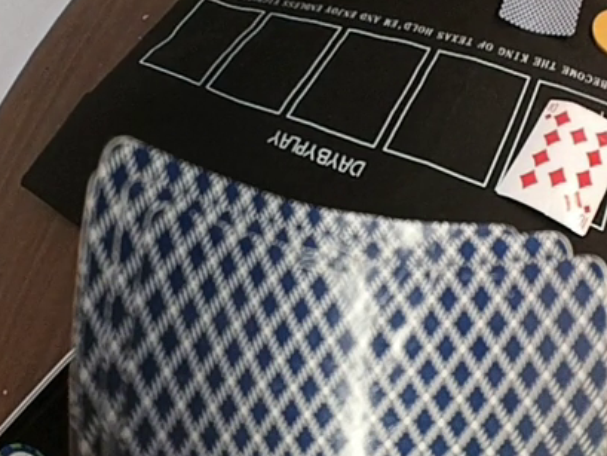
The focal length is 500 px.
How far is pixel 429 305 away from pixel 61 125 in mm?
461

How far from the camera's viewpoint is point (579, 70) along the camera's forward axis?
0.301 metres

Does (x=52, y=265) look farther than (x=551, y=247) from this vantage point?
Yes

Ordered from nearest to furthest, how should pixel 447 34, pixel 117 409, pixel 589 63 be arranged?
pixel 117 409
pixel 589 63
pixel 447 34

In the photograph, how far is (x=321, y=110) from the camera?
0.345 meters

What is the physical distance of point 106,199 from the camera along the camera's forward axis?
52 mm

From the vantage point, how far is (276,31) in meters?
0.393

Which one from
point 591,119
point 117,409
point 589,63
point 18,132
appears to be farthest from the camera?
point 18,132

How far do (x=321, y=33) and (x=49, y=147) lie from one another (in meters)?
0.245

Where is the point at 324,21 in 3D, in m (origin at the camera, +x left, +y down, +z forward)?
(-0.015, -0.169, 0.385)

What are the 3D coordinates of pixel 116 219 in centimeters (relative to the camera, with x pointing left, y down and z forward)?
(2.1, -0.1, 5.2)

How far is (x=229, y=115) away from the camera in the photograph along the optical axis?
0.362m

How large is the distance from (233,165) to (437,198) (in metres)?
0.140

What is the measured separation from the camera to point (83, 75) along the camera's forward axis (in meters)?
0.457

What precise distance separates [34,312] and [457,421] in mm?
375

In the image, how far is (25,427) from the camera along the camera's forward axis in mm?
280

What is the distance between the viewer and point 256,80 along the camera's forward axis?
0.372 meters

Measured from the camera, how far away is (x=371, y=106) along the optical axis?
1.101 feet

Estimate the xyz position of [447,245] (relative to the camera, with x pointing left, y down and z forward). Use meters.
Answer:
(-0.018, 0.002, 0.060)

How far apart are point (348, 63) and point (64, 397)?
0.306 m

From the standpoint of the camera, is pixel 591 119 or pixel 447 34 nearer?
pixel 591 119

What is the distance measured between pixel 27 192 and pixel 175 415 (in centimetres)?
43.2

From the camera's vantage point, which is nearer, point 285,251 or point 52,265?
point 285,251
